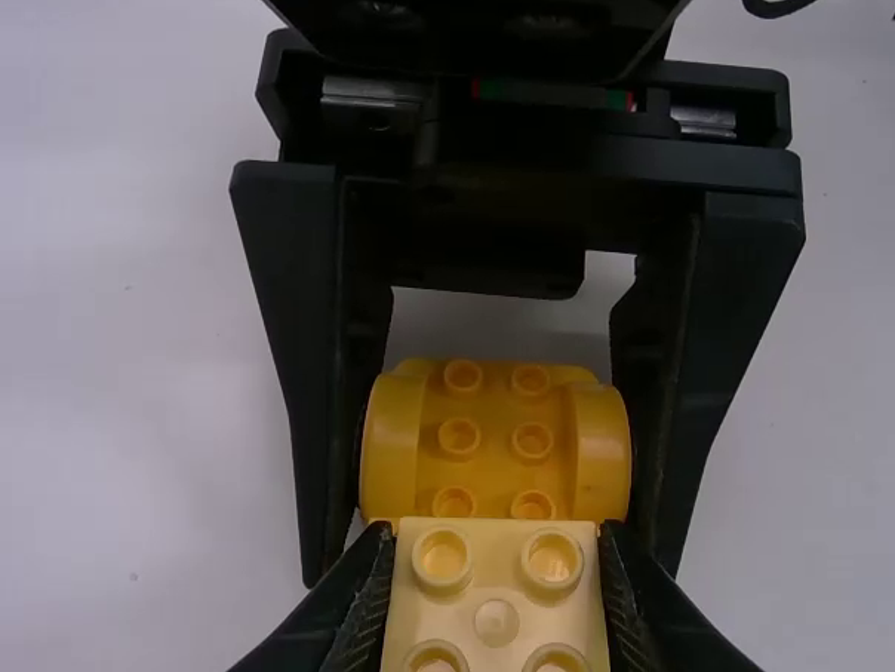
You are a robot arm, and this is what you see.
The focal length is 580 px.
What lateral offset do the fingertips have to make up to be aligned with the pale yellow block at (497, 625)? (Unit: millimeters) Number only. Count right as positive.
+1
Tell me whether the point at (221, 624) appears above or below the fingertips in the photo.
below
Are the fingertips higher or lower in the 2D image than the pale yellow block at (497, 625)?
higher
